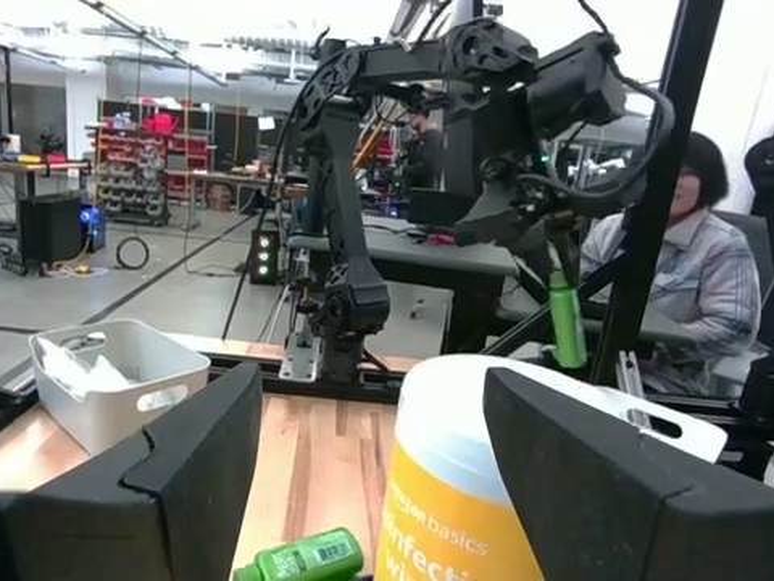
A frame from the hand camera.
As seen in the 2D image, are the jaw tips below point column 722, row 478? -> no
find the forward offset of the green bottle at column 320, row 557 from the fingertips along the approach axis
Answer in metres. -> 0.204 m
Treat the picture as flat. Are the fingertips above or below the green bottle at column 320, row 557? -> above
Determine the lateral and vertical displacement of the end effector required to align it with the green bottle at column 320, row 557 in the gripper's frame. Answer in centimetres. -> 1.6 cm left; 26.4 cm down
